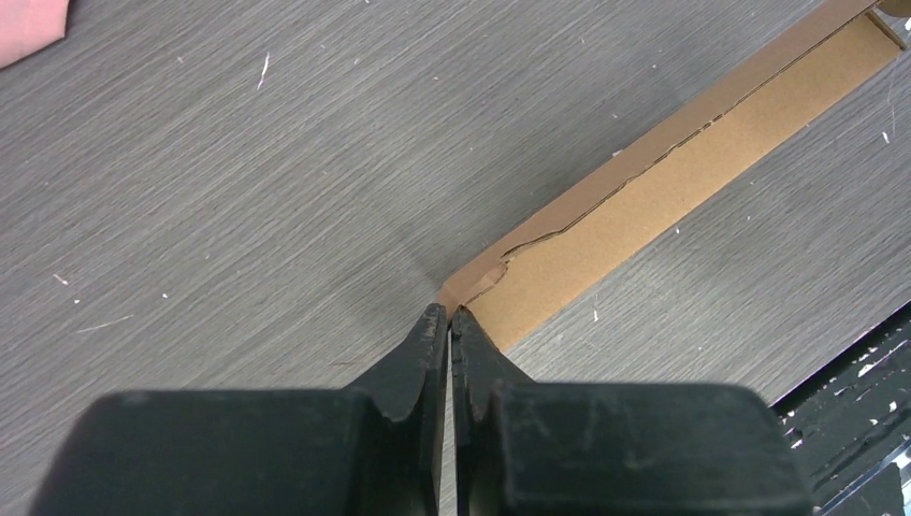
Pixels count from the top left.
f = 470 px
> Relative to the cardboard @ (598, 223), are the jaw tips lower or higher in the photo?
lower
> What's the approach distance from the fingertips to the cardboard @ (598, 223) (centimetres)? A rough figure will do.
3
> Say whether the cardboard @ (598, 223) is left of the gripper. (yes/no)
no
